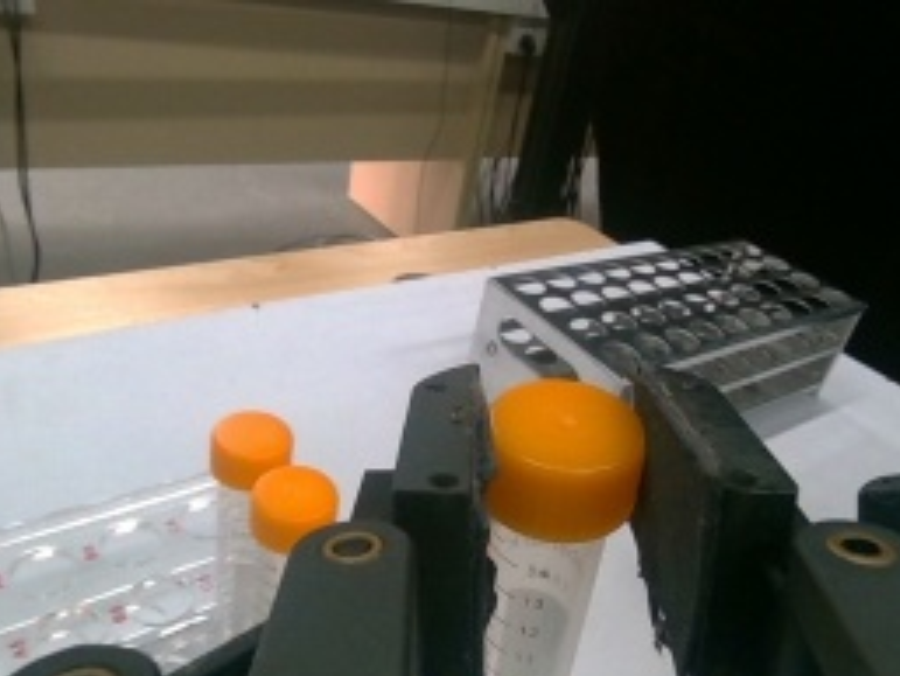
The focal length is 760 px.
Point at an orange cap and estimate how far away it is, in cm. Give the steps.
Pixel: (569, 432)
Endpoints: (500, 458), (643, 464)
Span in pixels = √((643 - 500)² + (464 - 458)²) = 143 px
Physical span ≈ 1.9 cm
Depth = focal length · physical span / span in pixels = 760 · 1.9 / 143 = 10.1 cm
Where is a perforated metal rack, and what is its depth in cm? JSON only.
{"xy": [709, 309], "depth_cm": 43.4}
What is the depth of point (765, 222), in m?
1.285
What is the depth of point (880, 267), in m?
1.130
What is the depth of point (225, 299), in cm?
52.0
